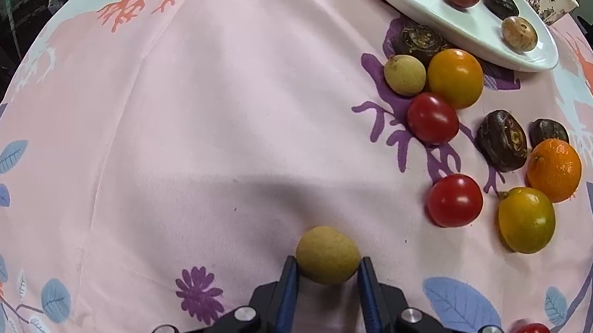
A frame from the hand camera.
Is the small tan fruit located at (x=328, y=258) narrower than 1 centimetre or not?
No.
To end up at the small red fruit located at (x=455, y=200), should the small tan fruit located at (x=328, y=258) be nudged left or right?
right
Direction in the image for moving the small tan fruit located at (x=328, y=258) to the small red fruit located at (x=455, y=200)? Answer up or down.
up
